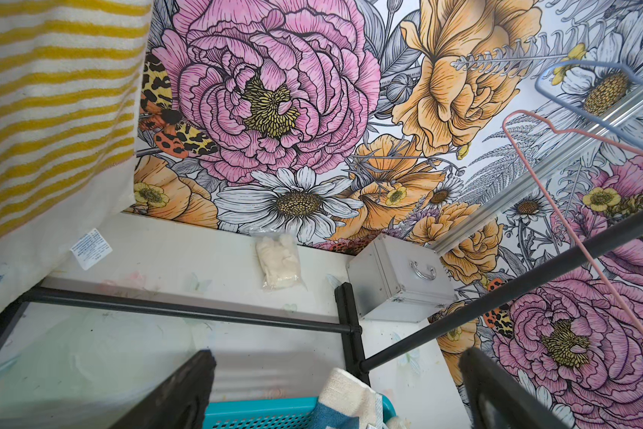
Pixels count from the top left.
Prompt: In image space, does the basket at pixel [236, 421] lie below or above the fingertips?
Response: below

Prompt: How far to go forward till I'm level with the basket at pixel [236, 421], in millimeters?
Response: 120 mm

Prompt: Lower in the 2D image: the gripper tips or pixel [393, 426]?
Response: pixel [393, 426]

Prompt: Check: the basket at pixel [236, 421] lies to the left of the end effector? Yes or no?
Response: yes

